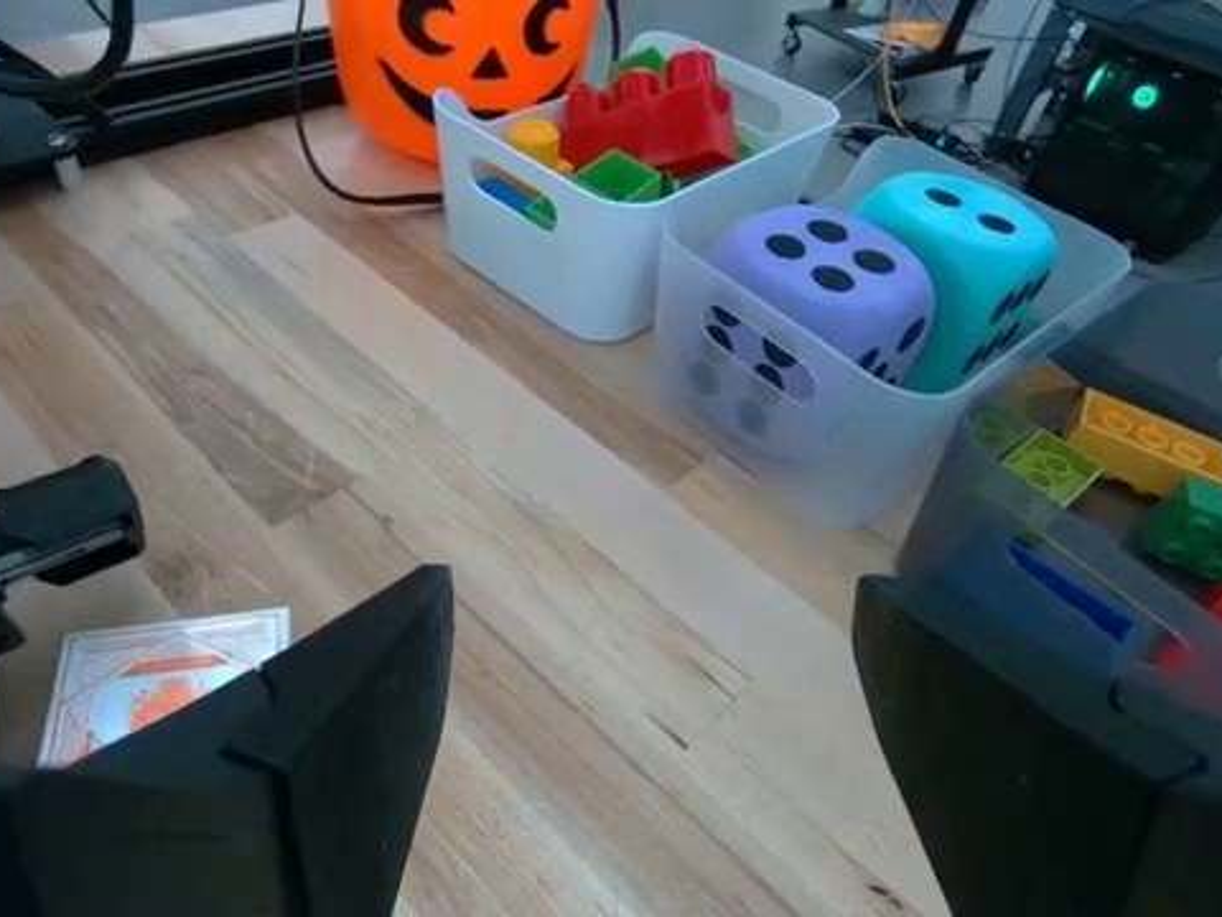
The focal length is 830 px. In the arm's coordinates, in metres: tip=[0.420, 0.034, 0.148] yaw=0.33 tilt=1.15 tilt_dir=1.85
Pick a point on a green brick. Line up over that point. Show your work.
Green brick: pixel (1215, 533)
Spot straight below the gripper: below the picture
Error right in the picture ≈ 0.261 m
Error up in the picture ≈ 0.149 m
Picture right, in the arm's axes = (cos(yaw), sin(yaw)) = (cos(0.33), sin(0.33)) = (0.946, 0.324)
Picture up, in the arm's axes = (-sin(yaw), cos(yaw)) = (-0.324, 0.946)
Move = error right * picture right + error up * picture up = 0.261 * (0.946, 0.324) + 0.149 * (-0.324, 0.946) = (0.199, 0.226) m
Goal = tip + move = (0.420, 0.034) + (0.199, 0.226) = (0.619, 0.260) m
Length of the move = sqrt(0.199^2 + 0.226^2) = 0.301 m
Lined up before the move (within 0.02 m)? 0.301 >= 0.02, so no
